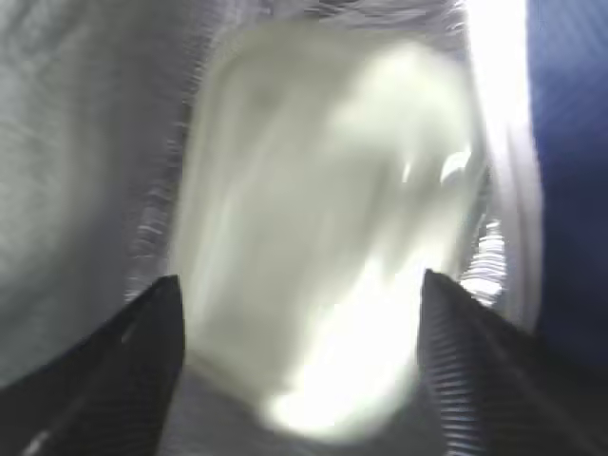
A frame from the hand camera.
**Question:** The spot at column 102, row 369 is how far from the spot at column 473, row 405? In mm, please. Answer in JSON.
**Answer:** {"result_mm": 68}

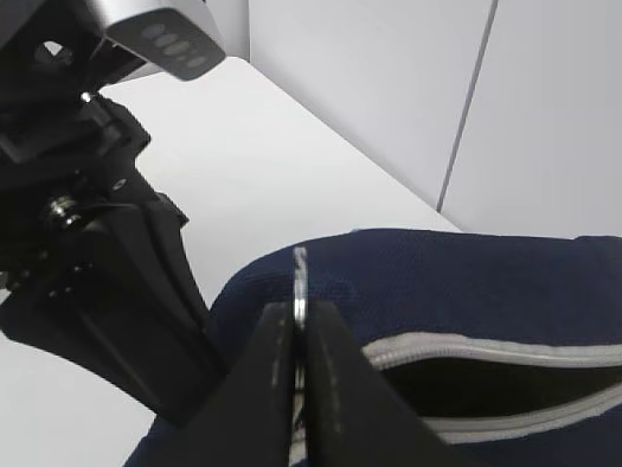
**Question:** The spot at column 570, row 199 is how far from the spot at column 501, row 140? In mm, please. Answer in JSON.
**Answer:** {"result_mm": 76}

